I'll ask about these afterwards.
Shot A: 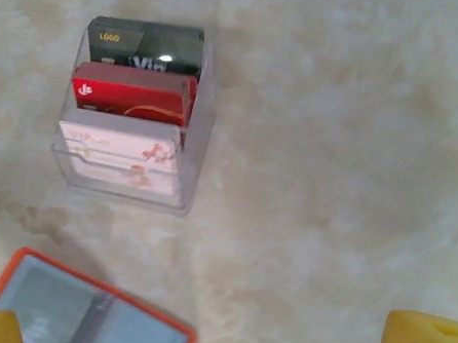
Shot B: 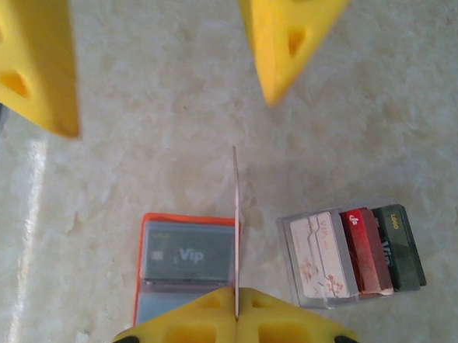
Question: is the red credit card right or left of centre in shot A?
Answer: left

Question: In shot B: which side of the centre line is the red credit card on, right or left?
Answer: right

